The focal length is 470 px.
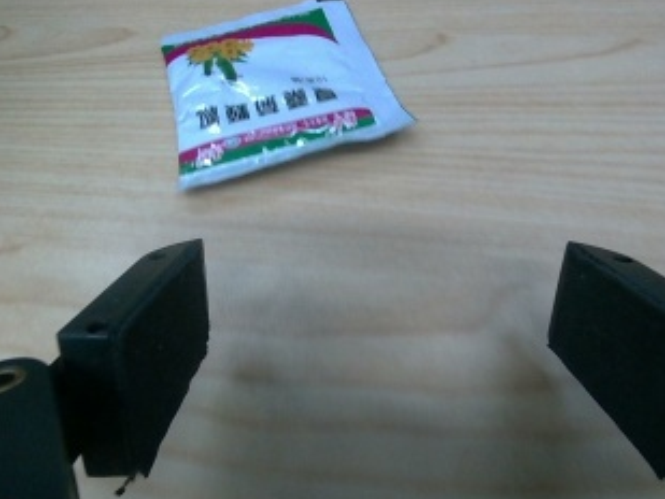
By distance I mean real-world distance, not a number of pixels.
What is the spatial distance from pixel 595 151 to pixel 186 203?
0.12m

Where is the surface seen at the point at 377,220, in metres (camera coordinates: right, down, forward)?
(0.013, -0.008, 0.130)

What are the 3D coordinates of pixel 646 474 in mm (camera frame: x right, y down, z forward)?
(65, 47, 96)

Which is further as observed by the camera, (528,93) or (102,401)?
(528,93)

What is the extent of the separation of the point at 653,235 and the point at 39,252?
0.551 feet

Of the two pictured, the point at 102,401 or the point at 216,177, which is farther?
the point at 216,177

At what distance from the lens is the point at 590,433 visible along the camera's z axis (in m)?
0.10

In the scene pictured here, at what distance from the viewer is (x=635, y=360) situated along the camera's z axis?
0.239 feet

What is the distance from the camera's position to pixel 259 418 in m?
0.11

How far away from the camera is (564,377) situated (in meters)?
0.11

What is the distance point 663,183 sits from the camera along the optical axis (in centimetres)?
13.1

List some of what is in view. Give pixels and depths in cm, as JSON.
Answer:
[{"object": "sachet", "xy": [280, 89], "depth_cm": 14.6}]

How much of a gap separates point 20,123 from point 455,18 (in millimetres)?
158

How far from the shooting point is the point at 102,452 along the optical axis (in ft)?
0.22

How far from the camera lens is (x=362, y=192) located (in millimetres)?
135

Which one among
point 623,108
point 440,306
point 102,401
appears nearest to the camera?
point 102,401

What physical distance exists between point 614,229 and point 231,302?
10.3 cm

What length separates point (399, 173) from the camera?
0.14m
